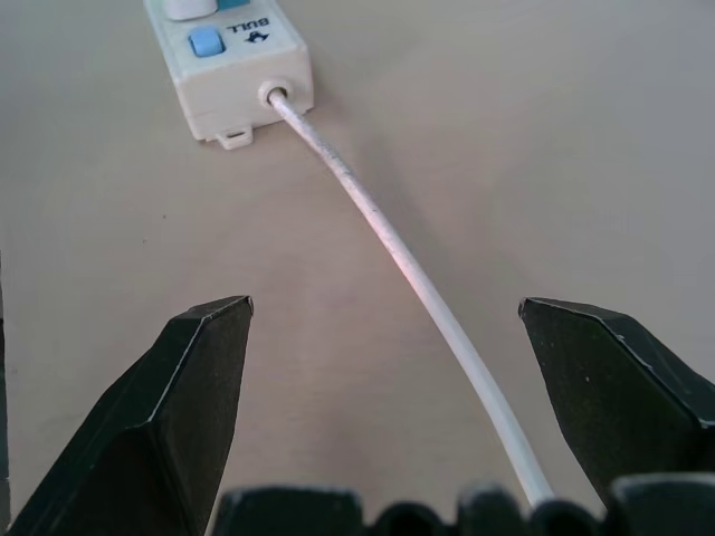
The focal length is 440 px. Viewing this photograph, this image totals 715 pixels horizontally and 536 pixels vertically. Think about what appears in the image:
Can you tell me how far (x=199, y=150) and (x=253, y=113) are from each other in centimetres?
3.1

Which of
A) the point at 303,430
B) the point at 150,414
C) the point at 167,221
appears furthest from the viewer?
the point at 167,221

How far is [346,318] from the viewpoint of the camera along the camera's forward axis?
148 millimetres

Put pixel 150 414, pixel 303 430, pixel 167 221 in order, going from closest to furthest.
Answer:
1. pixel 150 414
2. pixel 303 430
3. pixel 167 221

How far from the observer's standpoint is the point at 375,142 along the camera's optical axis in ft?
0.675

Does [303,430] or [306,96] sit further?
[306,96]

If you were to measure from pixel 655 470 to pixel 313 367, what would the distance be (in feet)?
0.301

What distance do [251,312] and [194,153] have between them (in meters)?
0.121

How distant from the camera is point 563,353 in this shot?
84mm

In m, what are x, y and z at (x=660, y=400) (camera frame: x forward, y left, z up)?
(0.062, -0.044, -0.019)

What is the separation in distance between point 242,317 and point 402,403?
0.057 metres

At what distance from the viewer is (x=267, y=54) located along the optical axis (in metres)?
0.179

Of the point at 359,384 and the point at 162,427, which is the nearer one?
the point at 162,427

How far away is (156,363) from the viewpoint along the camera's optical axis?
65 millimetres

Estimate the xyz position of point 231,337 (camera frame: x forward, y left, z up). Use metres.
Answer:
(0.087, 0.024, -0.014)

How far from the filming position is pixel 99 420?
58 mm

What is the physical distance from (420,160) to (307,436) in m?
0.131

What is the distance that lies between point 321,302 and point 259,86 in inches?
3.93

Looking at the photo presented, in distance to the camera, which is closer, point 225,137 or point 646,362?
point 646,362

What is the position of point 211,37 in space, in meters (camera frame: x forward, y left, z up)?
(0.179, 0.057, 0.094)

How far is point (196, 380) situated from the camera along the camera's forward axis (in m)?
0.069

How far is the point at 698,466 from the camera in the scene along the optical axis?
57 mm

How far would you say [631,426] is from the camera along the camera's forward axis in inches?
2.61
